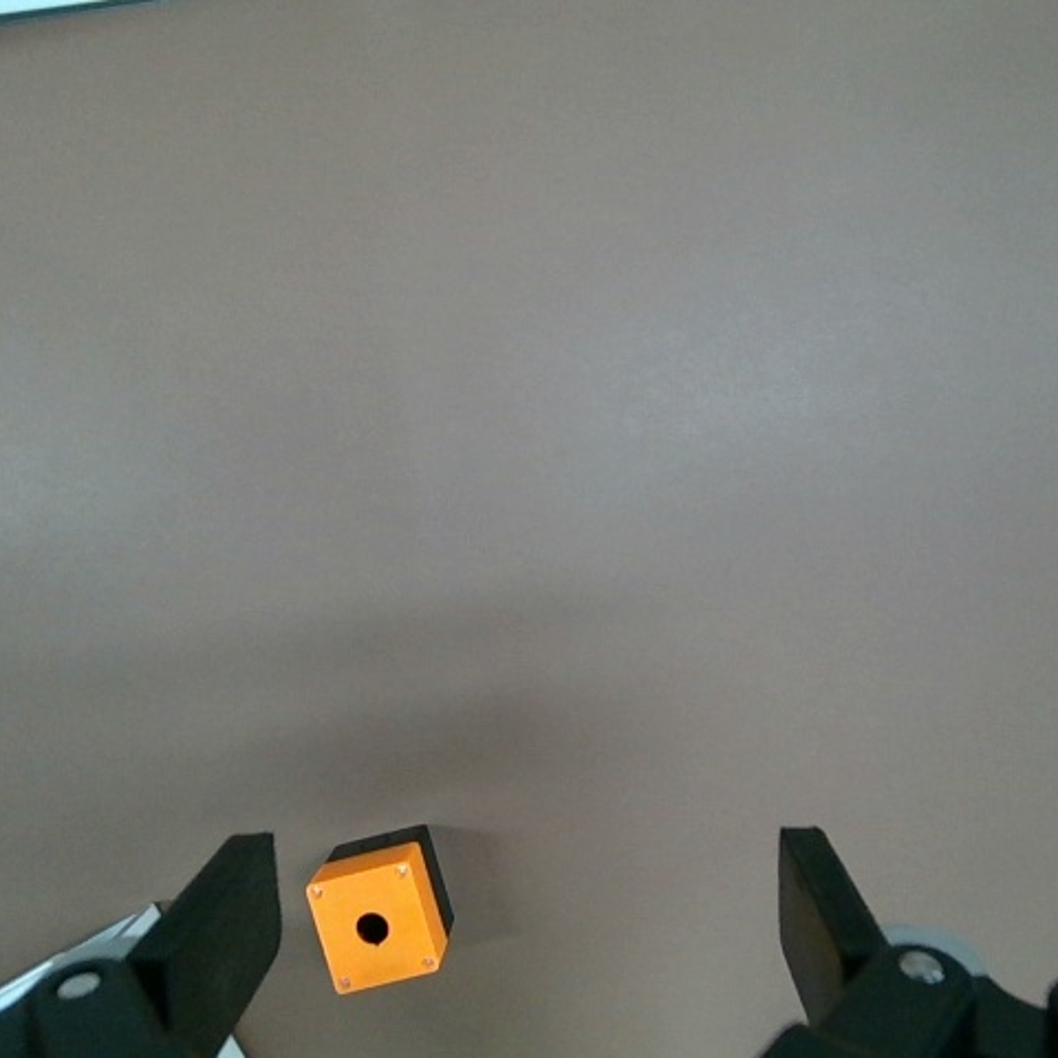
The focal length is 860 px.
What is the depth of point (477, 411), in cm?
59.7
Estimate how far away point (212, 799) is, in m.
0.622
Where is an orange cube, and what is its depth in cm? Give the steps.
Location: (382, 911)
Edges: (316, 928), (445, 896)
Apparent span = √((445 - 316)² + (928 - 896)²) = 133 px
True span ≈ 8.7 cm
Distance = focal length × true span / apparent span = 860 × 8.7 / 133 = 56.3 cm
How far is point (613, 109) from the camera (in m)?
0.580
